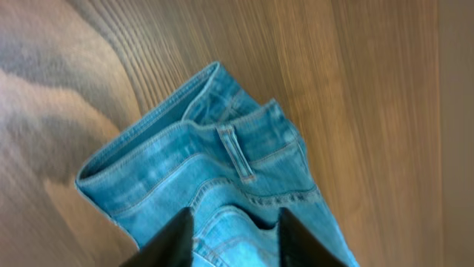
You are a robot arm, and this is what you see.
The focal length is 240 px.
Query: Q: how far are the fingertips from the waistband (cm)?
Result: 15.7cm.
